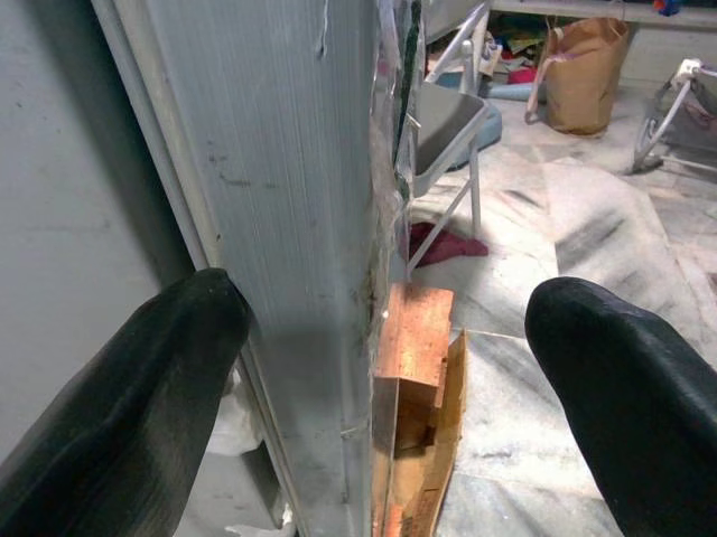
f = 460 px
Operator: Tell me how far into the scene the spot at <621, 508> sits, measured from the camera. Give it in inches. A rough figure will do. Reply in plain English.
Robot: The range from the camera to the spot at <621, 508> is 3 in.
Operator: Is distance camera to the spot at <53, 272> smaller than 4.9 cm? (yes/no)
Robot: No
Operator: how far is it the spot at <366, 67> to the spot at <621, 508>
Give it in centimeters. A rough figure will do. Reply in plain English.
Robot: Straight-line distance, the spot at <366, 67> to the spot at <621, 508>: 8 cm.
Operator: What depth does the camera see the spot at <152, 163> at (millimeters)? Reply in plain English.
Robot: The range from the camera to the spot at <152, 163> is 89 mm.
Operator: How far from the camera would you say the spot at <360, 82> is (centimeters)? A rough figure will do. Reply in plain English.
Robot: Seen from the camera, the spot at <360, 82> lies at a depth of 7 cm.
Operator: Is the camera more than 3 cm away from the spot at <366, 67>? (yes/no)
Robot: Yes
